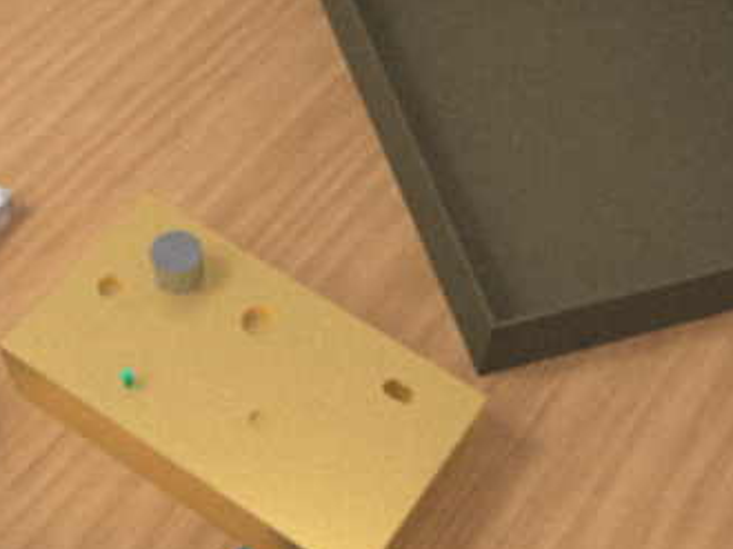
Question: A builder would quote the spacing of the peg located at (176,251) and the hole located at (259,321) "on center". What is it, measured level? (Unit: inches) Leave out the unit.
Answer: 1.7

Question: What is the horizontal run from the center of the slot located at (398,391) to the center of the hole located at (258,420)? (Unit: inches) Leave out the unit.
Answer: 2.3

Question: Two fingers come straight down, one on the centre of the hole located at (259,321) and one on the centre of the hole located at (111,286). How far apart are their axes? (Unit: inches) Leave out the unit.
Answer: 2.6

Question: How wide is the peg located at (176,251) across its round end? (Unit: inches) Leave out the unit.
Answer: 0.9

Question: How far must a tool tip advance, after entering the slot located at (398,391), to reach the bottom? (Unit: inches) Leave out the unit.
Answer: 0.5

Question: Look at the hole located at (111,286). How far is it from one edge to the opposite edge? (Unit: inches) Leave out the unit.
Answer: 0.5

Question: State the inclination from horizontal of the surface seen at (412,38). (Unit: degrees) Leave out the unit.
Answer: 0

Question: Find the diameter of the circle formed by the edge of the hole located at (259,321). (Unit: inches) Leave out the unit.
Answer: 0.6

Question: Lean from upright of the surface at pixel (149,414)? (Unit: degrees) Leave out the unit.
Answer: 90

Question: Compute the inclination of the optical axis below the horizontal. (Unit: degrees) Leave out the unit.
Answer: 56

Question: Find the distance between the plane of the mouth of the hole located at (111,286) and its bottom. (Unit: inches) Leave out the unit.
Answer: 0.2

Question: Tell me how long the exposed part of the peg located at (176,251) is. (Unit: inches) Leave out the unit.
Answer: 0.7

